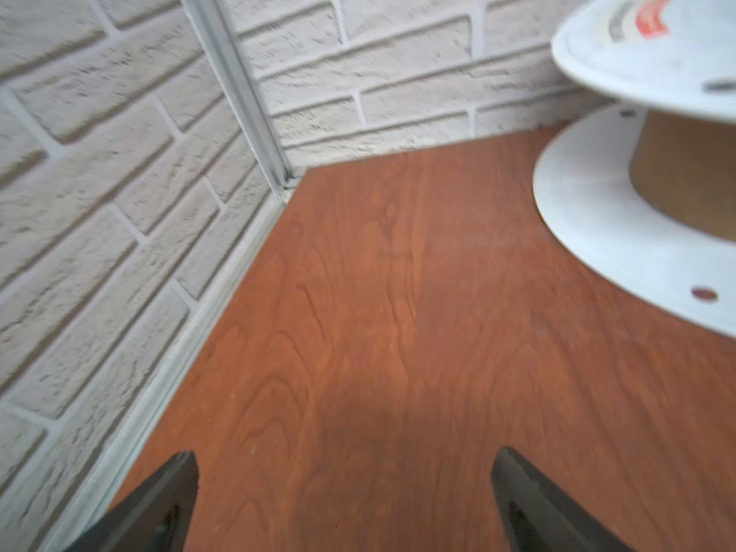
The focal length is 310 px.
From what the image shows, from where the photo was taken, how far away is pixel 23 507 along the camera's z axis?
192mm

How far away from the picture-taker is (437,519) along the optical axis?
0.149m

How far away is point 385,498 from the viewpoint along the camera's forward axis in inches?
6.24

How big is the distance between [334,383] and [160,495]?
0.144 metres

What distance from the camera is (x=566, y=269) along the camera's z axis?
0.228m

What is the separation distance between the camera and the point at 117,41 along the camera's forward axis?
25.7 centimetres

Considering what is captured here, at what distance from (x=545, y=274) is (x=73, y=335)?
35.6cm

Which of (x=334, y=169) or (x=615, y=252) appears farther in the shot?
(x=334, y=169)

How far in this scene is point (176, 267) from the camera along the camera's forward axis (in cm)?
31.7

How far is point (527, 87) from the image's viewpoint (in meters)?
0.358

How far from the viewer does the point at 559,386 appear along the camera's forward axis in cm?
17.8

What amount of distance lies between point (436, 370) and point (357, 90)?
1.121 feet

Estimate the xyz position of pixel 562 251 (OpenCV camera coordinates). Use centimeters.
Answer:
(14.1, -1.6, 23.9)

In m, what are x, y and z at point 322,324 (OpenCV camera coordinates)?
(-0.038, 0.038, 0.248)

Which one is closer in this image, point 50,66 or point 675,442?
point 675,442

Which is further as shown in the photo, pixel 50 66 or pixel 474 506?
pixel 50 66

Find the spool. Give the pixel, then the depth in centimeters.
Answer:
(657, 267), 21.0 centimeters

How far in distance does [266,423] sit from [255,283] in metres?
0.139
